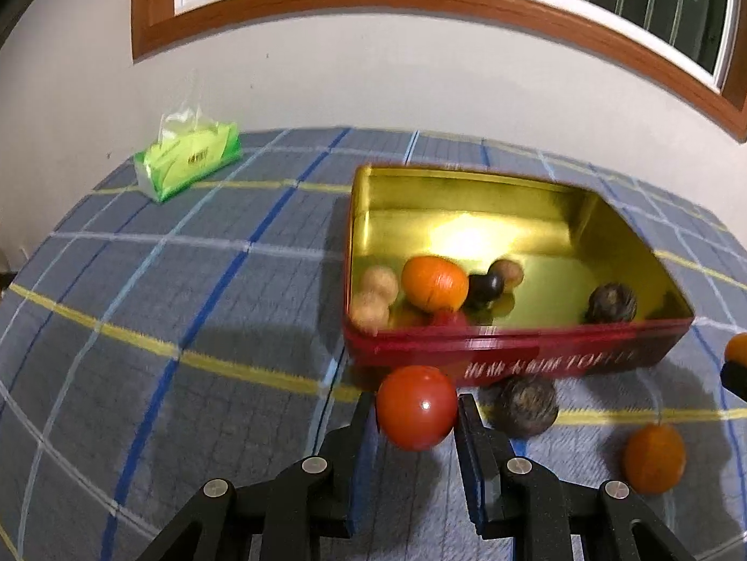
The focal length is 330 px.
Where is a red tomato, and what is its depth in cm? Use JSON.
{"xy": [416, 407], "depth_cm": 10.3}
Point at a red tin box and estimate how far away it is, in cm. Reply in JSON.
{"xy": [521, 352], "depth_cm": 15.8}
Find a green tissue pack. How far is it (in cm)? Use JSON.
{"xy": [191, 160], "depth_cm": 29.6}
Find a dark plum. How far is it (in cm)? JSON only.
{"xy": [486, 287], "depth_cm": 20.9}
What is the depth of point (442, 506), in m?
0.137
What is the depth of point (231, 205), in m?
0.288
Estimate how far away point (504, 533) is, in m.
0.066
